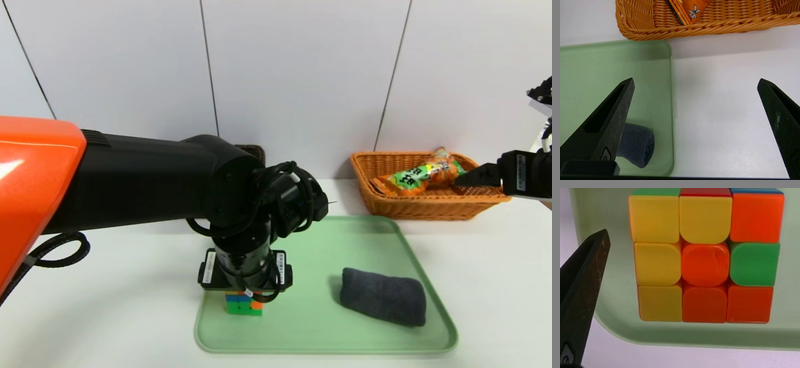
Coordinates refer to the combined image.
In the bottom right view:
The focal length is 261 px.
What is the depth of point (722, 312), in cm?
11.0
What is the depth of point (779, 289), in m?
0.167
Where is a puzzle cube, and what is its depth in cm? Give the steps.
Pixel: (704, 262)
Edge pixels: (681, 265), (729, 265)
Size in pixels = 729 - 681 = 48 px
Real size ≈ 1.8 cm
Distance from the camera = focal length × real size / size in pixels = 261 × 1.8 / 48 = 9.8 cm
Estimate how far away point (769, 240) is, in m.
0.096
